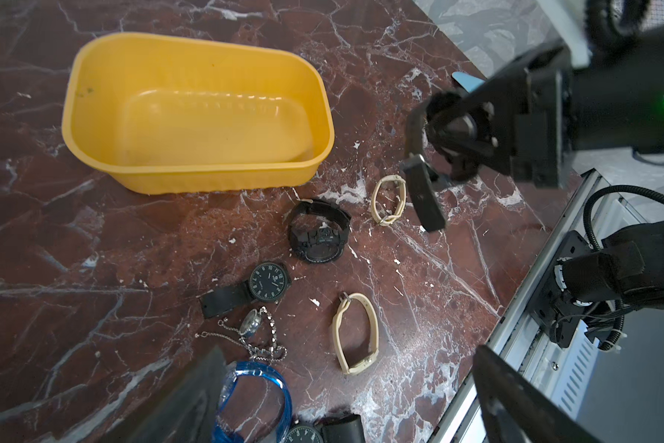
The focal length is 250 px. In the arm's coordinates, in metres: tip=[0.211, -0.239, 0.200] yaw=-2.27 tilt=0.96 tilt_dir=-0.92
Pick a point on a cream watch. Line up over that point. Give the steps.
Cream watch: at (350, 370)
Going straight down, the gripper lands at: (295, 354)
Gap right in the picture: about 0.051 m
Gap up in the picture: about -0.014 m
Picture right, in the arm's axes = (cos(yaw), sin(yaw)) = (cos(-2.27), sin(-2.27)) = (-0.644, -0.765)
Picture up, in the arm's axes = (-sin(yaw), cos(yaw)) = (0.765, -0.644)
Move = gap right * picture right + gap up * picture up = 0.051 * (-0.644, -0.765) + (-0.014) * (0.765, -0.644) = (-0.044, -0.030) m
Target = tip + move = (0.211, -0.239) + (-0.044, -0.030) = (0.167, -0.269) m
Distance to move = sqrt((-0.044)^2 + (-0.030)^2) = 0.053 m
Lined up to begin with (within 0.02 m)? 0.053 >= 0.02, so no
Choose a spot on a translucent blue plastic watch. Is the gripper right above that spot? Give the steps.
Translucent blue plastic watch: at (238, 369)
Going straight down, the gripper lands at: (295, 354)
Gap right in the picture: about -0.051 m
Gap up in the picture: about -0.010 m
Picture right, in the arm's axes = (cos(yaw), sin(yaw)) = (cos(-2.27), sin(-2.27)) = (-0.644, -0.765)
Picture up, in the arm's axes = (-sin(yaw), cos(yaw)) = (0.765, -0.644)
Move = gap right * picture right + gap up * picture up = -0.051 * (-0.644, -0.765) + (-0.010) * (0.765, -0.644) = (0.025, 0.045) m
Target = tip + move = (0.211, -0.239) + (0.025, 0.045) = (0.236, -0.194) m
Distance to move = sqrt(0.025^2 + 0.045^2) = 0.051 m
Lined up (within 0.02 m)? 0.051 >= 0.02, so no
